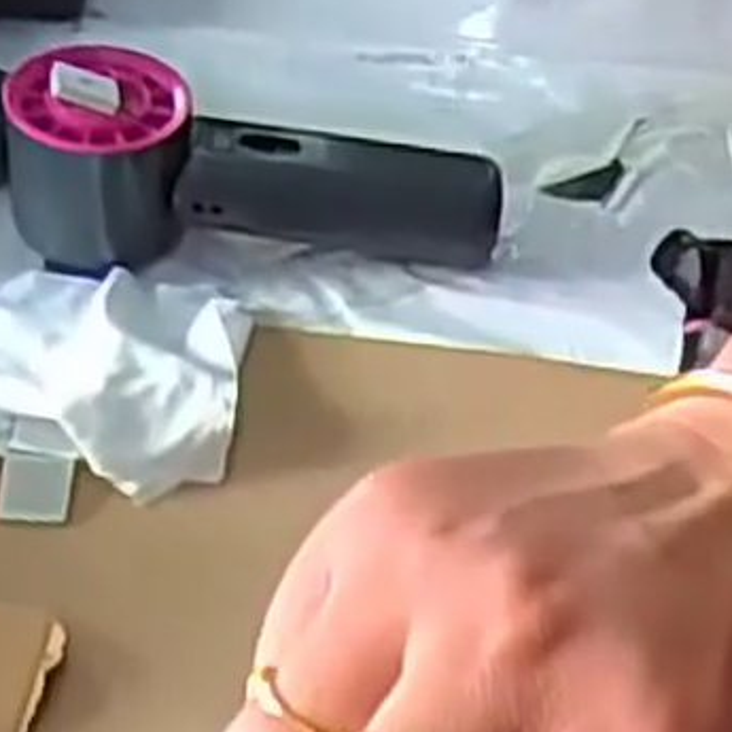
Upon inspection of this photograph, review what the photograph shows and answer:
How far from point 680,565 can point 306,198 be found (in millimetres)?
291

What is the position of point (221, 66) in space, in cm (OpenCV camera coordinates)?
(-5.5, -11.4, 62.4)

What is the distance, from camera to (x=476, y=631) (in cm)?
23.5

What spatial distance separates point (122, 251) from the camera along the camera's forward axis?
1.726ft

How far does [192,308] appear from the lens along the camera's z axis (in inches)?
20.63

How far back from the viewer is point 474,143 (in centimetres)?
58.6

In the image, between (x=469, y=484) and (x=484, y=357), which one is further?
(x=484, y=357)

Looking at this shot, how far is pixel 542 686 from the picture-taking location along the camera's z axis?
0.749ft

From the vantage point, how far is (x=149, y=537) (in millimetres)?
465

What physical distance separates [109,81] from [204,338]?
0.086 meters

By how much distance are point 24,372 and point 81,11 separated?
195 millimetres

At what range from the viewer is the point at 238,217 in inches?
20.57

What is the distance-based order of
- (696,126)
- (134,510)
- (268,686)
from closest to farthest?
(268,686), (134,510), (696,126)

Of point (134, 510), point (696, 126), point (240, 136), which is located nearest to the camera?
point (134, 510)

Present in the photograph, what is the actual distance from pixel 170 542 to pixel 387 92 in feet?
0.723

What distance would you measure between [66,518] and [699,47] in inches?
12.18

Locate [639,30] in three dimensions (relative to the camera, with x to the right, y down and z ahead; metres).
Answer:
(0.104, -0.128, 0.629)

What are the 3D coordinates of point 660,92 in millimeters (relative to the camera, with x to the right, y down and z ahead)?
(108, -100, 607)

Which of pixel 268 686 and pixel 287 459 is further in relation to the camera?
pixel 287 459

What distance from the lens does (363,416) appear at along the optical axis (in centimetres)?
49.4

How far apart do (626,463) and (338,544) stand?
0.053 metres

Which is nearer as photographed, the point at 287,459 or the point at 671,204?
the point at 287,459

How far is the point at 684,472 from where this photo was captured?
0.916 ft
